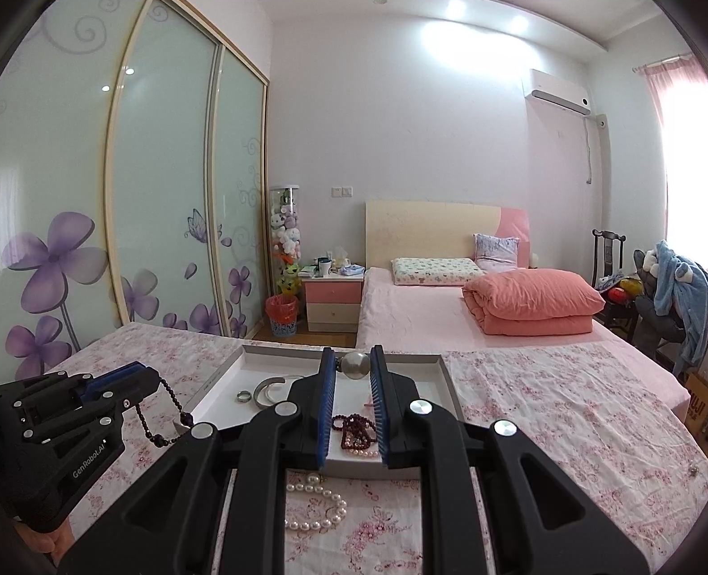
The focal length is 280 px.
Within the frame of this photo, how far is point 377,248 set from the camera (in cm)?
228.3

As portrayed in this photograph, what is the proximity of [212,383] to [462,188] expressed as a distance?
2.372 metres

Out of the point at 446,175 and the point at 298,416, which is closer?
the point at 298,416

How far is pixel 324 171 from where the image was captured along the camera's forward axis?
2222 millimetres

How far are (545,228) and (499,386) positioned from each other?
2534 millimetres

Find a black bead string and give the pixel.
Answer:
(150, 418)

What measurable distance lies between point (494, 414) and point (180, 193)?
62.59 inches

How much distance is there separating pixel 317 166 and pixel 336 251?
77.2cm

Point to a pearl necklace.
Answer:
(316, 506)

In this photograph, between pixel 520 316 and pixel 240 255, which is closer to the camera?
pixel 520 316

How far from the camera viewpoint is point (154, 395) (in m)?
0.324

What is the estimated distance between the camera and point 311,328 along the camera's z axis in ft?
7.322

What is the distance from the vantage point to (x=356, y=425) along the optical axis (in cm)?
29.4

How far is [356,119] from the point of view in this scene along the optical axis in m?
2.075

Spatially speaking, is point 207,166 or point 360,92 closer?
point 207,166

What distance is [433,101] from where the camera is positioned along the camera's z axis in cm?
196.3

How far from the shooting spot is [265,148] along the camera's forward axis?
2172 mm

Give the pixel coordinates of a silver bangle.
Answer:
(264,389)

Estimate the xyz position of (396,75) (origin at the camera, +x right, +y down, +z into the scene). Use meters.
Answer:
(0.385, -1.901, 1.918)

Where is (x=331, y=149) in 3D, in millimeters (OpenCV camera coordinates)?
(-190, -1182, 2167)
